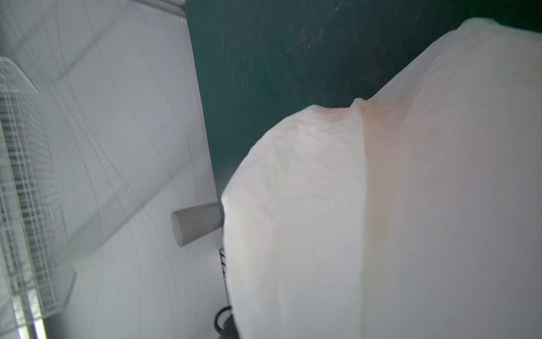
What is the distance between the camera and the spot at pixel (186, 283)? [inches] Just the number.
23.2

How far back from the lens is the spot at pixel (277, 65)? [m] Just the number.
0.343

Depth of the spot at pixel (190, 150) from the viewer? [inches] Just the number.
23.9

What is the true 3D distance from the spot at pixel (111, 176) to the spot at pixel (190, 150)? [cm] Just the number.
20.5

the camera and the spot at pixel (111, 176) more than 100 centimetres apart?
nope

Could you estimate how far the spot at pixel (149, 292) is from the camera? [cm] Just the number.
52.8

